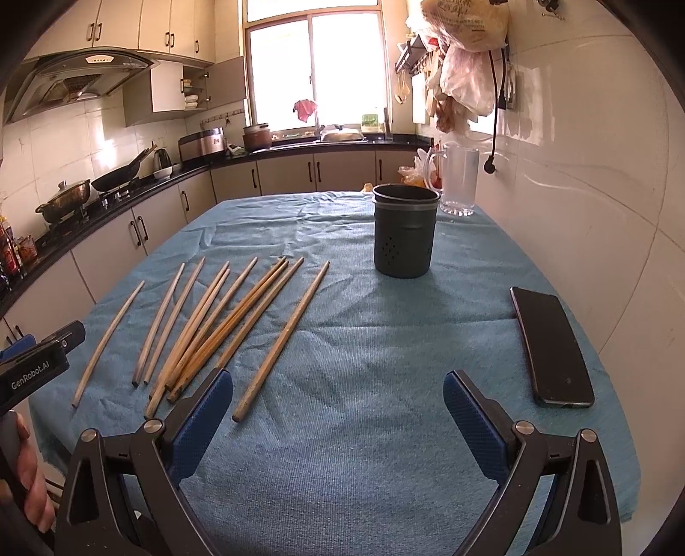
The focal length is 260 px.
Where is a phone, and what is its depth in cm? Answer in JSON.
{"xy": [552, 363], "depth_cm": 17.5}
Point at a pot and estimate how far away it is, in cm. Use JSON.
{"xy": [257, 136], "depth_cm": 162.7}
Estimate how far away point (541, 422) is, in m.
0.14
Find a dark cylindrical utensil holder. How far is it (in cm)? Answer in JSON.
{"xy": [405, 209], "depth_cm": 26.1}
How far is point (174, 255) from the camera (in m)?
0.41
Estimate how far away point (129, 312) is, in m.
0.28
